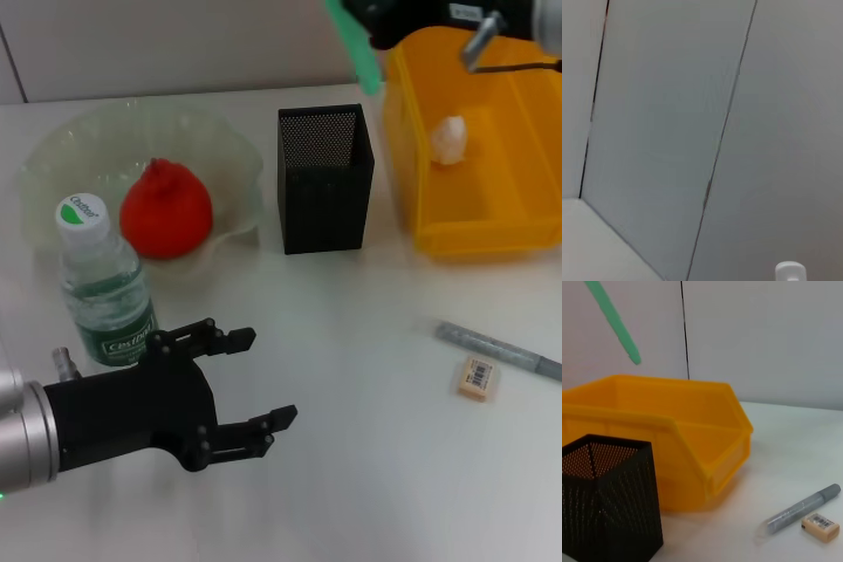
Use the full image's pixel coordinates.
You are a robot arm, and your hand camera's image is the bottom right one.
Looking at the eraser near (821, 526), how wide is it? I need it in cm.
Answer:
2.3 cm.
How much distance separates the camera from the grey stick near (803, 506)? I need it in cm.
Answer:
39.9 cm.
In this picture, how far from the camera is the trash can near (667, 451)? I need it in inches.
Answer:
14.7 in.
